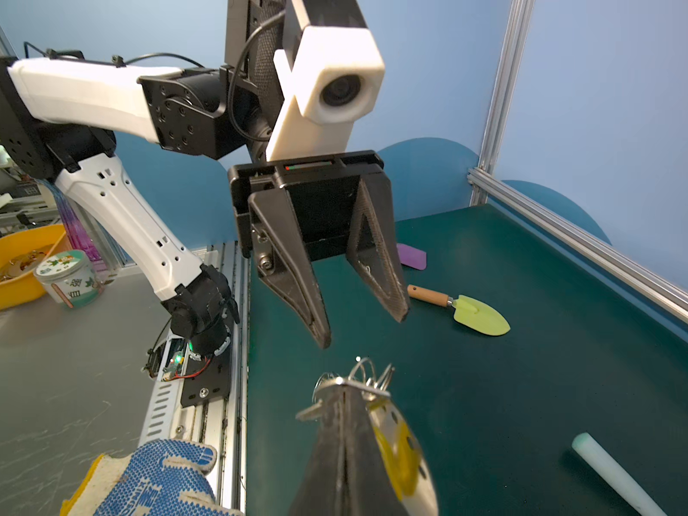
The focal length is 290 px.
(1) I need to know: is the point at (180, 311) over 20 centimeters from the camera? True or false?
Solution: True
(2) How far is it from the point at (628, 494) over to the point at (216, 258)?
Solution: My estimate is 78.4 centimeters.
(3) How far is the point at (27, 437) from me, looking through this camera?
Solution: I'd say 42.9 centimeters.
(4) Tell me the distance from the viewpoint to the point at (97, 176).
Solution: The camera is 33.5 centimeters from the point at (97, 176).
